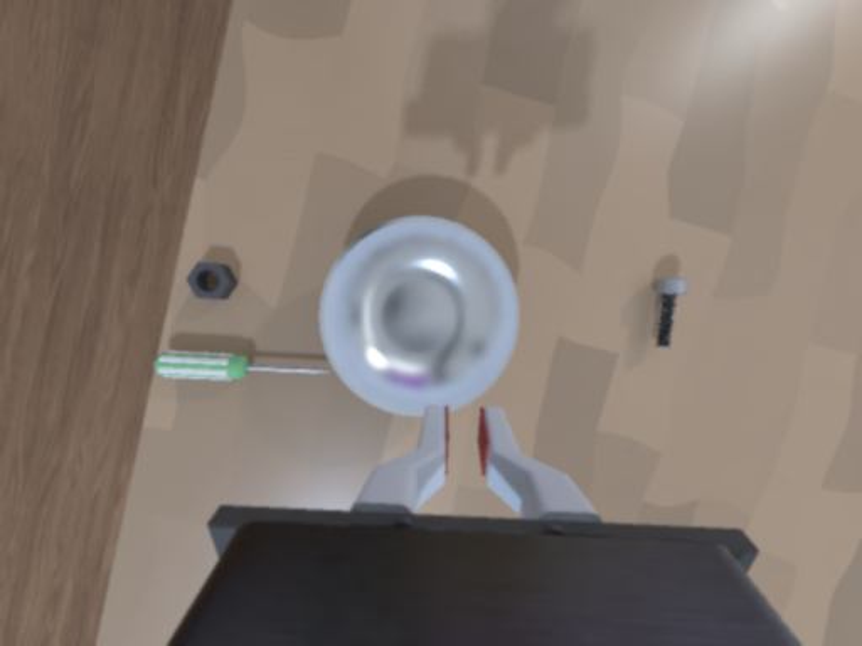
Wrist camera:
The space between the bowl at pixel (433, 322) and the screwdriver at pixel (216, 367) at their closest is 2 centimetres.
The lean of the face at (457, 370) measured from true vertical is 46°.
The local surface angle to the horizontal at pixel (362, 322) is 35°.
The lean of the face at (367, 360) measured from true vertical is 45°.
